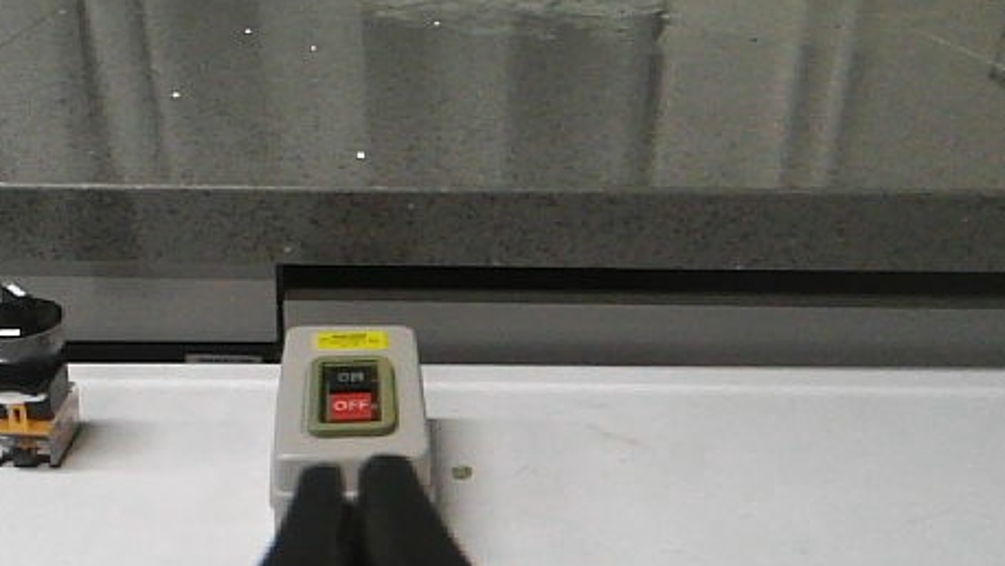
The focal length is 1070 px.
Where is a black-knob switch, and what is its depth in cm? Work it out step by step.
Pixel: (23, 378)
Edges: (17, 284), (35, 463)
Size in pixels = sqrt((35 - 17)^2 + (463 - 284)^2) = 180 px
Physical size: about 7.4 cm
Distance from the camera = focal length * physical size / size in pixels = 1070 * 7.4 / 180 = 44.0 cm
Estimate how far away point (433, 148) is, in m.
0.53
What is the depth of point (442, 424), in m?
0.47
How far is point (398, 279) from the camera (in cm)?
51.3
